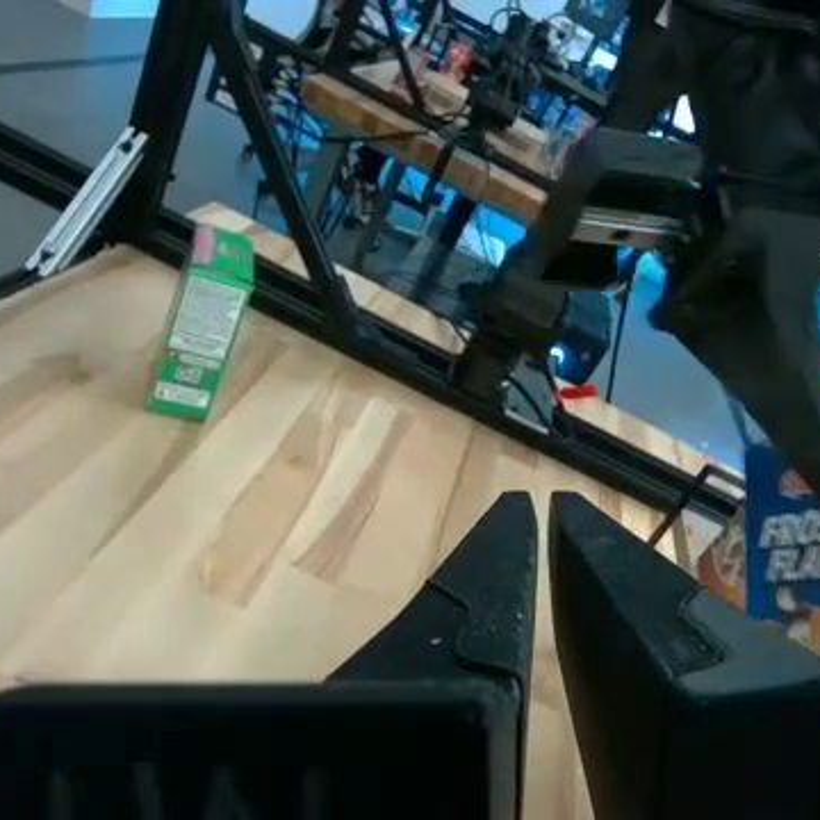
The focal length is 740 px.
Suppose I mirror this picture across its horizontal axis. Would the green box at pixel <219, 276> then appear on the left or right? Return JSON.

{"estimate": "left"}

Which side edge, right or left, could the green box at pixel <219, 276> reach only after the longer sideways trip? Return JSON.

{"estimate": "right"}

